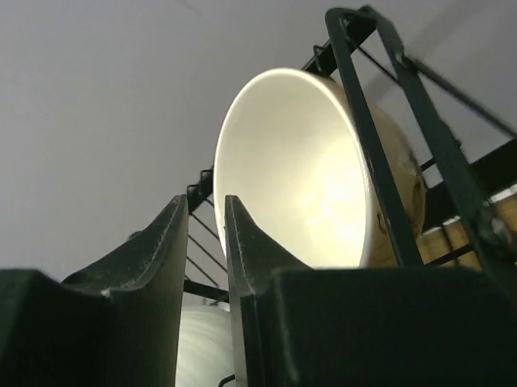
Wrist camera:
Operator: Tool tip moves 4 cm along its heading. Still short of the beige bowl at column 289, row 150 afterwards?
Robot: yes
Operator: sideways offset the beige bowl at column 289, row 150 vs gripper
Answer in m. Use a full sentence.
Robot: The left/right gap between the gripper fingers and the beige bowl at column 289, row 150 measures 0.045 m right.
